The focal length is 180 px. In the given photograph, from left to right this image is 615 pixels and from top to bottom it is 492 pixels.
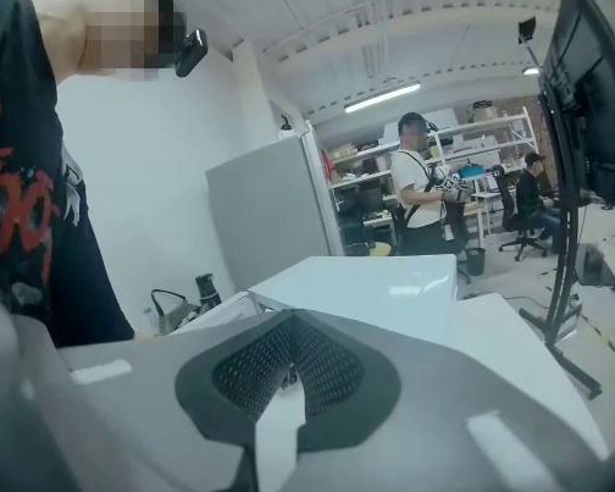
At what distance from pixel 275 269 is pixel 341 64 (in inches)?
108.39

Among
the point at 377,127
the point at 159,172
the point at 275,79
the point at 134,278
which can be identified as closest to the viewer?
the point at 134,278

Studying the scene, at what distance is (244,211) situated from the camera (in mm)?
790

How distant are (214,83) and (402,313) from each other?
169.9 cm

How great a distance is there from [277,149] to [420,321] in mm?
755

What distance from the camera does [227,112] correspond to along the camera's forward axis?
1.090 metres

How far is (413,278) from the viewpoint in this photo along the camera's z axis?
338 mm

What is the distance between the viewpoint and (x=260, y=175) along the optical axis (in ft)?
2.432

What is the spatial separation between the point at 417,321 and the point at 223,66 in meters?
2.018

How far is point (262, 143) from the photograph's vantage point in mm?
1286

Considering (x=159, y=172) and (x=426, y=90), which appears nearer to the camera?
(x=159, y=172)

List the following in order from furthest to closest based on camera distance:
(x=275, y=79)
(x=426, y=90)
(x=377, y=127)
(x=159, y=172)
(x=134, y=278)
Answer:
1. (x=377, y=127)
2. (x=426, y=90)
3. (x=275, y=79)
4. (x=159, y=172)
5. (x=134, y=278)

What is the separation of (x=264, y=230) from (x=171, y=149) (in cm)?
64.1

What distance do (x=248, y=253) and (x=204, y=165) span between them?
58.8cm

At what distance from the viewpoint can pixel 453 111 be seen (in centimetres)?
283.3

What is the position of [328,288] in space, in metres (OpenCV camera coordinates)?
(0.046, 0.093, 0.398)

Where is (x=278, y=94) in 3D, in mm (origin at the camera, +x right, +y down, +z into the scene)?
(-275, -1493, 1450)

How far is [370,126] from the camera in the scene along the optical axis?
329.2cm

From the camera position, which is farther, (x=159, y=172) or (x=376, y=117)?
(x=376, y=117)

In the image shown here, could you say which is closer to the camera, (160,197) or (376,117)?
(160,197)

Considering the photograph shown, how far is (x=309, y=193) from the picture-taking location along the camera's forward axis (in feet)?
2.382

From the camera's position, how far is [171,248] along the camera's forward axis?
0.705 metres

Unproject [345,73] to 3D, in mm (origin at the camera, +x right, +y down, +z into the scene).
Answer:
(607, -2494, 1995)
